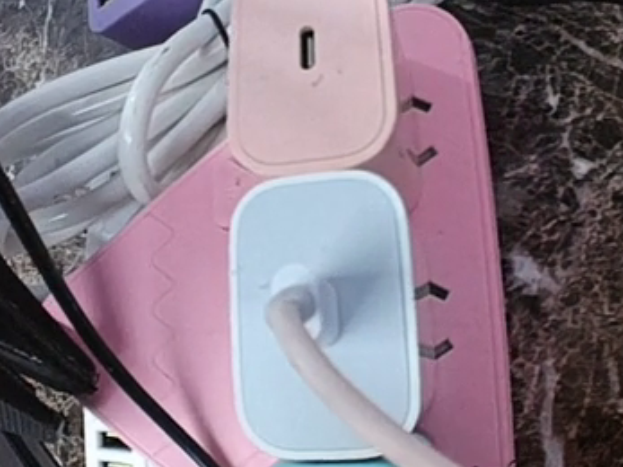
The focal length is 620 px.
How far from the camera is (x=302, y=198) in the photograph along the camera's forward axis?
0.300ft

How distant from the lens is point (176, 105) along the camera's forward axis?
0.526 ft

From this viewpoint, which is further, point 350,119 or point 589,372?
point 589,372

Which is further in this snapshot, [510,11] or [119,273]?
[510,11]

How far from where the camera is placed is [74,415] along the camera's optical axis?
9.55 inches

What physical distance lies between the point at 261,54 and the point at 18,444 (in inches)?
9.82

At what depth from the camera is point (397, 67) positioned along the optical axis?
0.094 meters

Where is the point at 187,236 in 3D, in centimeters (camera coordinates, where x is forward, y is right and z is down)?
(13.7, -2.8, 0.1)

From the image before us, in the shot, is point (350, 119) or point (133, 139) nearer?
point (350, 119)

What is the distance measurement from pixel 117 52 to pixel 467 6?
6.52 inches

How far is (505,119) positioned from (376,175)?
0.088m

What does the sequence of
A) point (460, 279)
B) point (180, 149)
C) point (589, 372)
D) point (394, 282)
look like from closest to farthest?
point (394, 282)
point (460, 279)
point (589, 372)
point (180, 149)

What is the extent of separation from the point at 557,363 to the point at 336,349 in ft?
0.277

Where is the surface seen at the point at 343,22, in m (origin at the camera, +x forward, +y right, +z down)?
(0.096, 0.005, -0.034)

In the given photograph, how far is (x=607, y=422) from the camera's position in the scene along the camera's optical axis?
0.135 meters

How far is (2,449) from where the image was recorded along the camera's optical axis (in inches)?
10.65

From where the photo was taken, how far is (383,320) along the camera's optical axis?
85mm

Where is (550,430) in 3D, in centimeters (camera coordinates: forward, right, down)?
(14.3, 5.9, 5.1)

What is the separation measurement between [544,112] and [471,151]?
0.054 metres

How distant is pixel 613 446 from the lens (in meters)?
0.133

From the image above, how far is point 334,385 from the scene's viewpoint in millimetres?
75

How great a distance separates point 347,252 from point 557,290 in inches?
3.28

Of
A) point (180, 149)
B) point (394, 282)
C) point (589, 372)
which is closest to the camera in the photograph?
point (394, 282)
